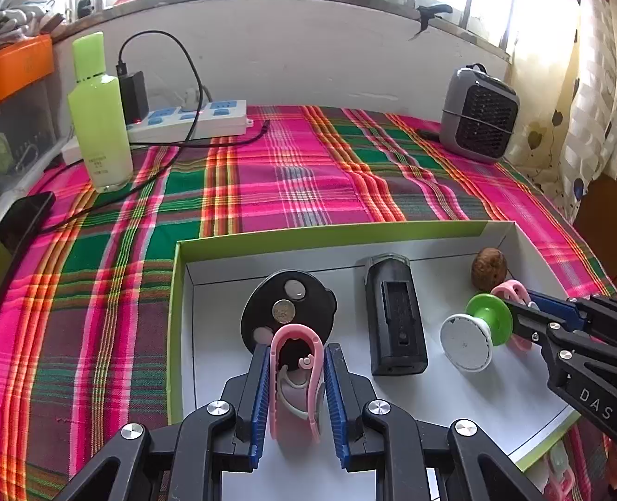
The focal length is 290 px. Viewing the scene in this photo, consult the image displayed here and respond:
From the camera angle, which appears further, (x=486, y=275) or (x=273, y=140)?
(x=273, y=140)

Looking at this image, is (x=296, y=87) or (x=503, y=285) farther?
(x=296, y=87)

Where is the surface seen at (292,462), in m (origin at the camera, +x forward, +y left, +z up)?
(0.096, 0.006, -0.088)

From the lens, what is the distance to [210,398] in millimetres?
112

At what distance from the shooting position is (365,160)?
0.292m

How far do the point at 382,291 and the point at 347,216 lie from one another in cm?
8.8

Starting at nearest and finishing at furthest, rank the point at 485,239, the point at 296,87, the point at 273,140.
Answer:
the point at 485,239, the point at 273,140, the point at 296,87

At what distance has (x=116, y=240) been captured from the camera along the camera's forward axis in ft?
0.581

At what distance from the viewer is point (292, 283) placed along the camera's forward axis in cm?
13.2

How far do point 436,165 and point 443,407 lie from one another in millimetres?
287

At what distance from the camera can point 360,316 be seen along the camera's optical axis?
15.3 cm

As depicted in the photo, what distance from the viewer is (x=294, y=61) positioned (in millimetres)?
424

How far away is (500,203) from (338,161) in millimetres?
195

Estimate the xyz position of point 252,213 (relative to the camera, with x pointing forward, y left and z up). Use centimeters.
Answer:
(20.7, 4.1, 2.8)

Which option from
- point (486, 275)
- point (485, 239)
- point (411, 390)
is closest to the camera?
point (411, 390)

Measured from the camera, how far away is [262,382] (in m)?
0.086

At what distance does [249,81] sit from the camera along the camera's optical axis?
0.430 metres

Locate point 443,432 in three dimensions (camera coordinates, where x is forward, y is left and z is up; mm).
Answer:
(64, -40, -51)

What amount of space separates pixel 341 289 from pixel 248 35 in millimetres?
453

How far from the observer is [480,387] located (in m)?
0.126

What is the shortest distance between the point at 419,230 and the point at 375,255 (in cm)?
3.2

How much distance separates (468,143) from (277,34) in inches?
13.71

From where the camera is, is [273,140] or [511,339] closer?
[511,339]
